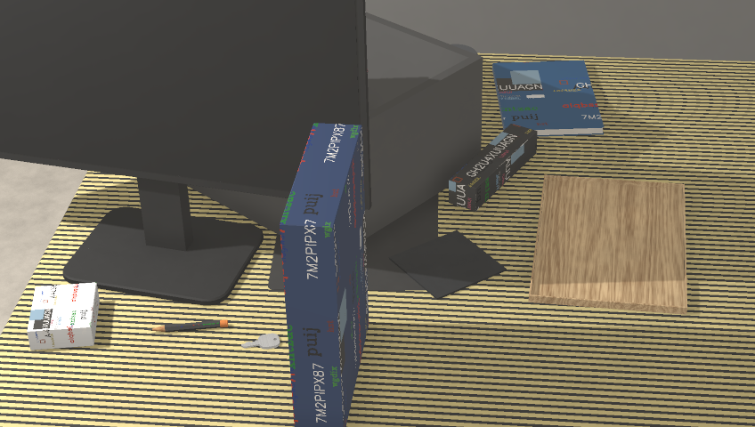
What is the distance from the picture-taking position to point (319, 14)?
5.182 feet

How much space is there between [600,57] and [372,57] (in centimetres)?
42.2

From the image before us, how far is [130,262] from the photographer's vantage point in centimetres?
181.4

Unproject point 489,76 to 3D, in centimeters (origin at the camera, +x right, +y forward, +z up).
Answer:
(17.2, 222.5, 21.1)

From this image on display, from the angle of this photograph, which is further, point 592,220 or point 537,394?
point 592,220

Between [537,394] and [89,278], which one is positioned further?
[89,278]

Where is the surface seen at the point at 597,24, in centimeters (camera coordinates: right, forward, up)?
(35.0, 230.1, 30.1)

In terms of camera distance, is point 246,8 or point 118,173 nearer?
point 246,8

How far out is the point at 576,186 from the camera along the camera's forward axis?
1.951m

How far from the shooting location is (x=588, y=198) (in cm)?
192.4

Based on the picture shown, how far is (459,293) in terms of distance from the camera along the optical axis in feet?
5.778

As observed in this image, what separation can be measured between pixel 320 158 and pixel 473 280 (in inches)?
13.85

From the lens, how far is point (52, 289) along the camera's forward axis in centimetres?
173.9

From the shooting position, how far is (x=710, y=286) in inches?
69.34

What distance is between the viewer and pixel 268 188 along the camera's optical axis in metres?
1.728

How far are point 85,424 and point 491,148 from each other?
0.696 meters
